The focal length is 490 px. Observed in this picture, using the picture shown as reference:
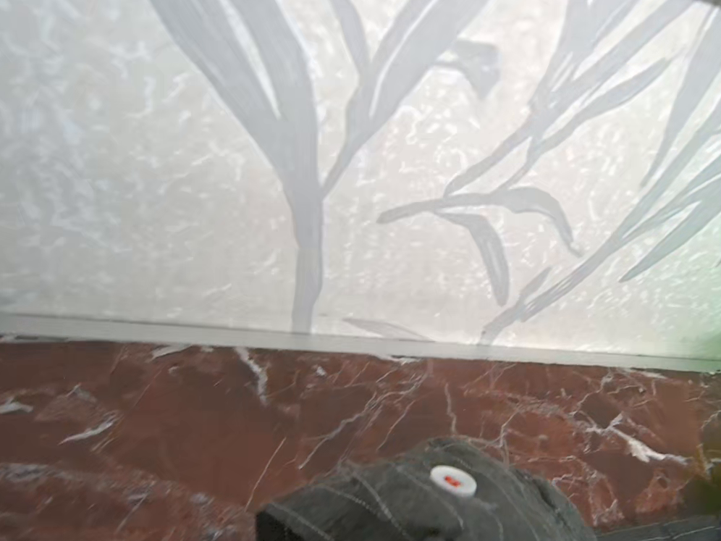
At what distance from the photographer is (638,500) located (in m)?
0.409

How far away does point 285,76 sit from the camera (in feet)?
1.216

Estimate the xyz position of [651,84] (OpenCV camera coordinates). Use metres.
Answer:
(0.239, -0.143, 0.366)

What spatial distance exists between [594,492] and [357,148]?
355mm

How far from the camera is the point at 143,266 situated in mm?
474

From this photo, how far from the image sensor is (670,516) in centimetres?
39.9

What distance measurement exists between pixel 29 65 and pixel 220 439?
274 millimetres

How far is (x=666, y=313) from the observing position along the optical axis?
1.745ft

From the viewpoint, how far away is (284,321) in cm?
51.9

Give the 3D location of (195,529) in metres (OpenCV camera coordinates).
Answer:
(-0.111, 0.170, 0.365)

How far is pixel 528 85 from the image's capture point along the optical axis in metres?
0.369

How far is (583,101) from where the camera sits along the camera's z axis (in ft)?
1.236

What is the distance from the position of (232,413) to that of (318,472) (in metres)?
0.088

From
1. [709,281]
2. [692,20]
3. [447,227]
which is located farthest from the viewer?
[709,281]

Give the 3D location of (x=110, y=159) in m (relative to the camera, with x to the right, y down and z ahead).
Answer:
(-0.180, -0.077, 0.411)

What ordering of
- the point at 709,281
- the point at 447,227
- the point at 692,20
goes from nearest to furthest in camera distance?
the point at 692,20
the point at 447,227
the point at 709,281

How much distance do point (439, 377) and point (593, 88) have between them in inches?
11.27

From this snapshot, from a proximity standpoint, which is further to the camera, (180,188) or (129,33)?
(180,188)

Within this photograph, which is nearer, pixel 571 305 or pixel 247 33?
pixel 247 33

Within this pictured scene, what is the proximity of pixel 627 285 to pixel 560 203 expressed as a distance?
0.149 meters

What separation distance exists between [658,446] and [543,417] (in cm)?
12.9

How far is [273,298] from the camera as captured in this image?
1.645ft

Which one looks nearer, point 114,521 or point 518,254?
point 114,521
